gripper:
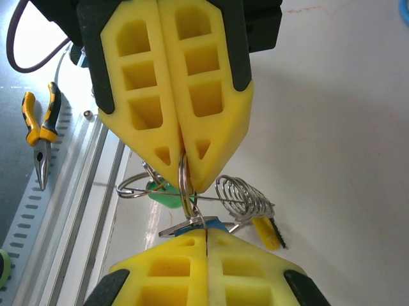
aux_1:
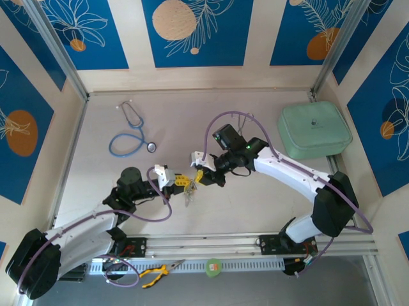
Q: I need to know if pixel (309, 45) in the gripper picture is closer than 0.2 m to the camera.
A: No
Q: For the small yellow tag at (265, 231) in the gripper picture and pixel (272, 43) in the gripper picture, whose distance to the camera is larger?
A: The small yellow tag at (265, 231) in the gripper picture
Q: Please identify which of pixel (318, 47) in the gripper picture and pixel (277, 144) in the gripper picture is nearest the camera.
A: Pixel (277, 144) in the gripper picture
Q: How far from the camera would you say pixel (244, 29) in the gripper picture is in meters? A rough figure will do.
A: 0.08 m
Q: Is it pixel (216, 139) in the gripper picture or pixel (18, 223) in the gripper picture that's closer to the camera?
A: Pixel (216, 139) in the gripper picture
